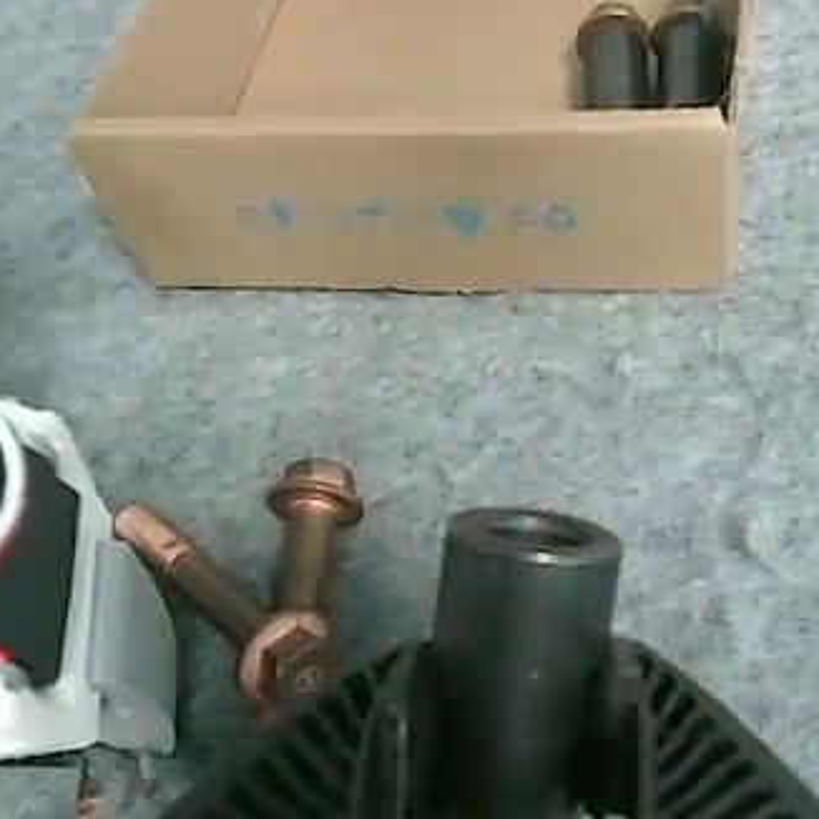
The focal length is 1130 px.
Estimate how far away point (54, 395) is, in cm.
28.2
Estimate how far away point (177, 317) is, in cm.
29.2
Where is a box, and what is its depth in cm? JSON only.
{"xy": [415, 207], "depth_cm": 25.8}
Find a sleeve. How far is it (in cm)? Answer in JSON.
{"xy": [526, 584], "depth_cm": 10.6}
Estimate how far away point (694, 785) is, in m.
0.10
